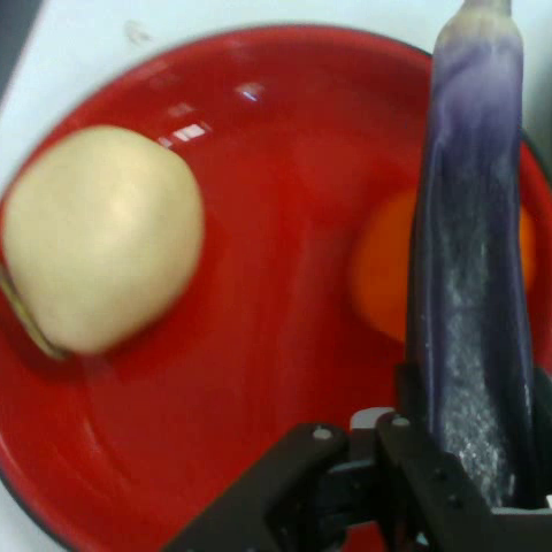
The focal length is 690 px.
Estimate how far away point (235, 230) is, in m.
0.32
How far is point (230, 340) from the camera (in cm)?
30.3
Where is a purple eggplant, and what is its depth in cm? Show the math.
Pixel: (468, 339)
Endpoints: (411, 255), (519, 252)
Span in pixels = sqrt((519 - 411)**2 + (255 - 252)**2) = 108 px
True span ~ 2.7 cm
Depth = focal length * true span / span in pixels = 690 * 2.7 / 108 = 17.3 cm
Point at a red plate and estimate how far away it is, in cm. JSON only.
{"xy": [297, 123], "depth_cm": 33.0}
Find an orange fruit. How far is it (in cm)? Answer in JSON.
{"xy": [378, 269], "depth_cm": 26.6}
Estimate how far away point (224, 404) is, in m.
0.29
